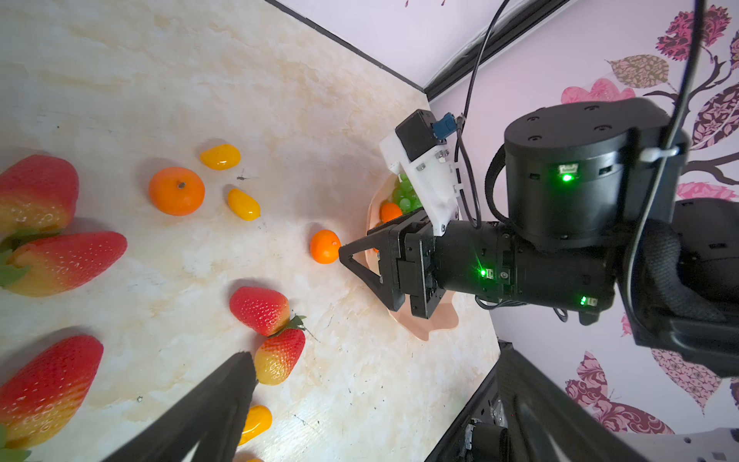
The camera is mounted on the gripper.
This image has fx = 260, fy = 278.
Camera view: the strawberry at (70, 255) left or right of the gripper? Left
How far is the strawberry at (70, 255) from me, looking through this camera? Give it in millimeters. 171 millimeters
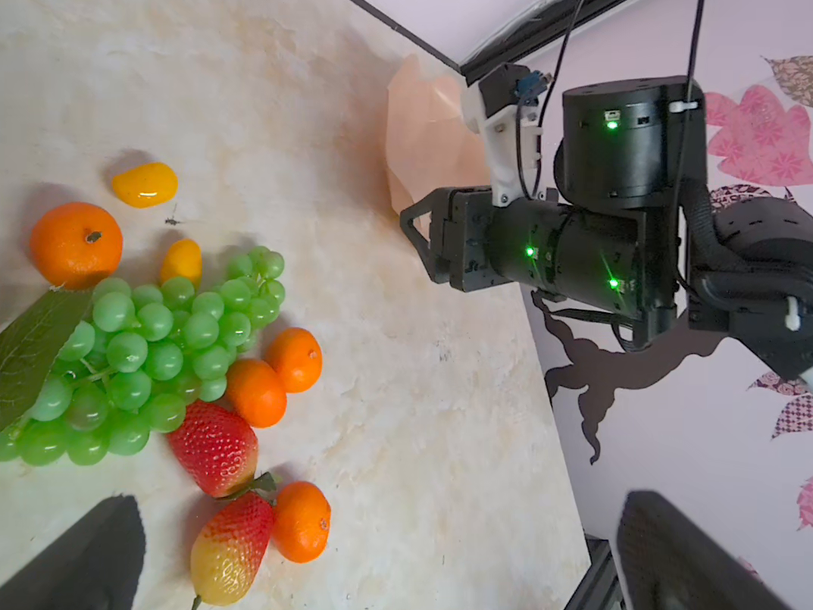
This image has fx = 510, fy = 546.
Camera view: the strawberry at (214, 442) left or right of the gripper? Left
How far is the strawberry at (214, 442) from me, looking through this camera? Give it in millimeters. 285 millimeters
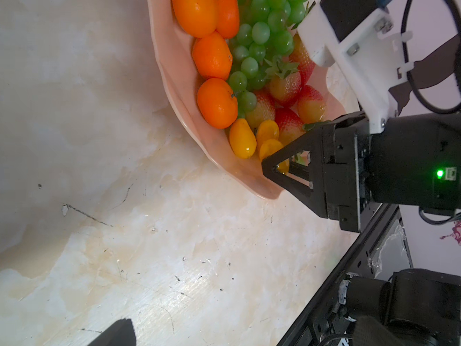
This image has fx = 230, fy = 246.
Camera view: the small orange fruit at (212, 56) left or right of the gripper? Left
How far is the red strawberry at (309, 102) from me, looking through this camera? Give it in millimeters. 267 millimeters
